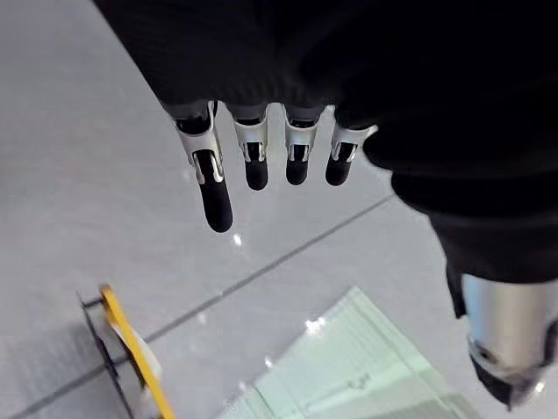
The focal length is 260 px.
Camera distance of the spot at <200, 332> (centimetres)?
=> 58 cm, roughly.
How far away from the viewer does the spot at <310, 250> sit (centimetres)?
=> 82 cm, roughly.
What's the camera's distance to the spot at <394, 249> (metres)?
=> About 0.94 m.
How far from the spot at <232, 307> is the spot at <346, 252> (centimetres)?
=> approx 41 cm
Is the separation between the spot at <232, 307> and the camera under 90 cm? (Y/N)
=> Y
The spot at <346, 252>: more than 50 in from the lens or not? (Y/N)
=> N
